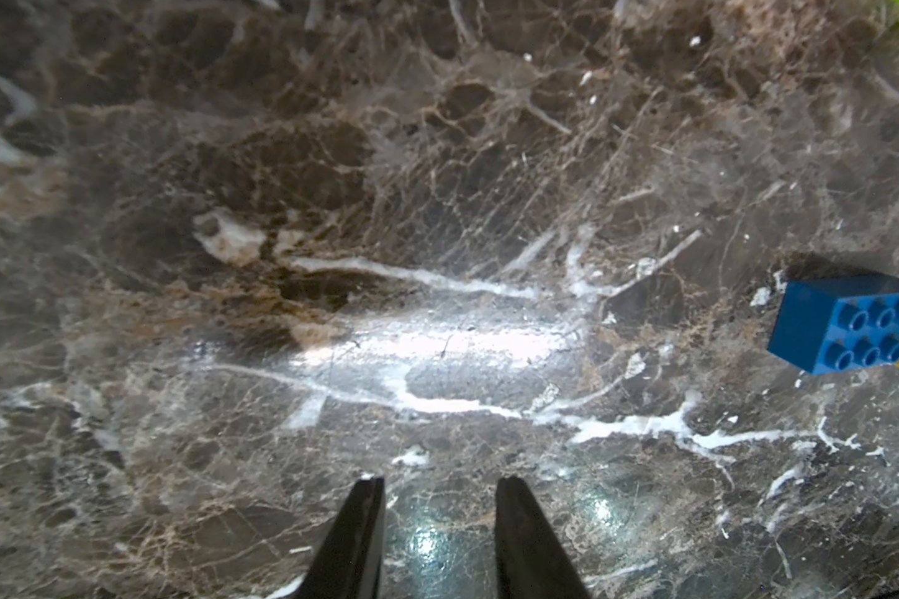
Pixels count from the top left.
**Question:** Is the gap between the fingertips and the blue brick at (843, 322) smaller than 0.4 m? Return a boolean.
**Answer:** True

